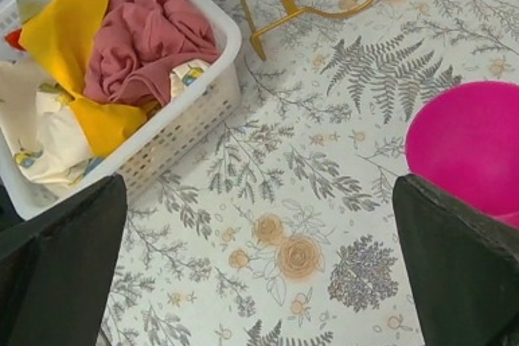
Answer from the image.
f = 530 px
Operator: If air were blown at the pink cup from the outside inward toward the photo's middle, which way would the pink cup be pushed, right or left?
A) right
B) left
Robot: B
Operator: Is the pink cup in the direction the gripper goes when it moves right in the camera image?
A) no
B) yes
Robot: B
